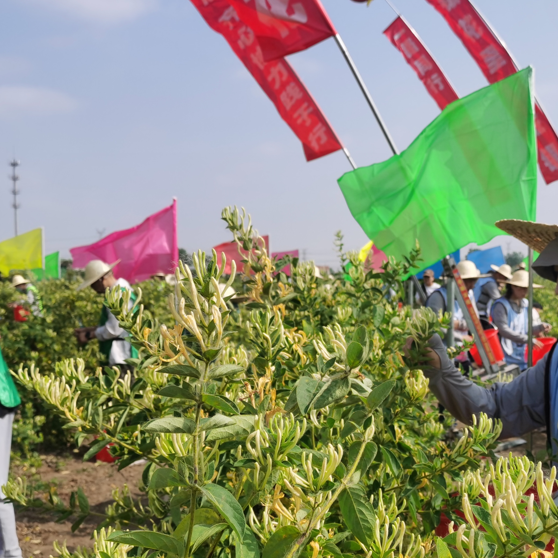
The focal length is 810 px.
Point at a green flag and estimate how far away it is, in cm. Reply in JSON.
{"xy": [454, 176], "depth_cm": 393.2}
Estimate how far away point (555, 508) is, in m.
1.440
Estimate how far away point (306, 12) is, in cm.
434.4
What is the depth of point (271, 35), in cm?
452.7
